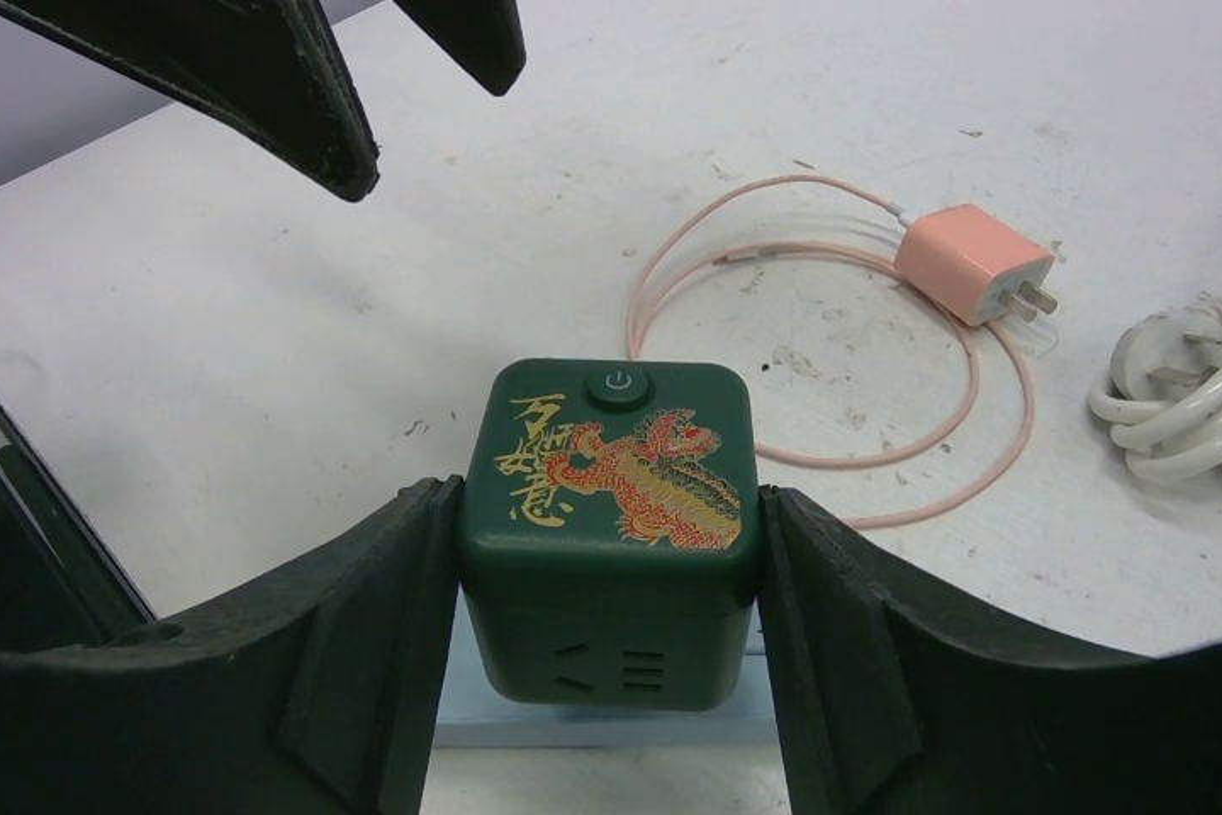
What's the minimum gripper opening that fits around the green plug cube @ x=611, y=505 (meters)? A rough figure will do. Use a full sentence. A grasp on the green plug cube @ x=611, y=505 requires a jaw opening of about 0.05 m.
